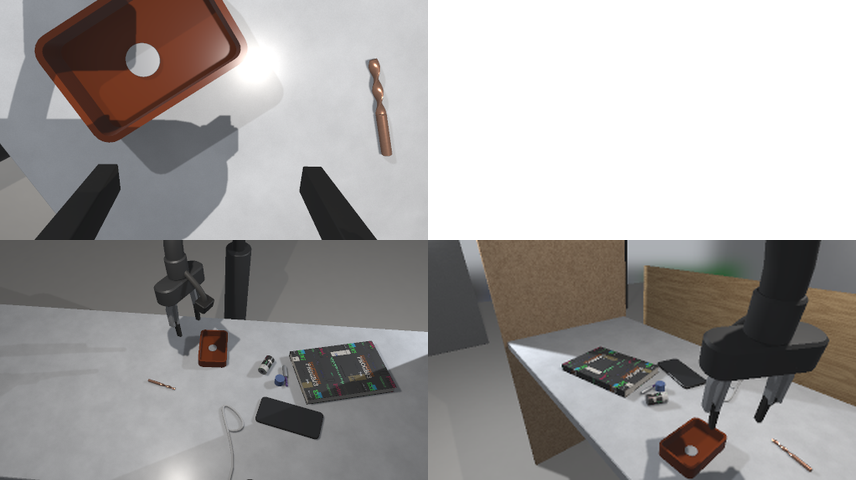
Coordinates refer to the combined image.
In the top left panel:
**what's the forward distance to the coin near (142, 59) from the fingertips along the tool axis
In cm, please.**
About 10.0cm.

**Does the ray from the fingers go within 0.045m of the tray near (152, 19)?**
No.

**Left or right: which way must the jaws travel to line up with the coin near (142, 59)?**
Left, judging by the image.

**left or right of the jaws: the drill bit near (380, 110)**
Right, I think.

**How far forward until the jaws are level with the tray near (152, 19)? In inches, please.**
That'd be 4.2in.

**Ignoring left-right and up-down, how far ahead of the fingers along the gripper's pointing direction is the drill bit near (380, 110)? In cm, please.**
Still 10.2cm.

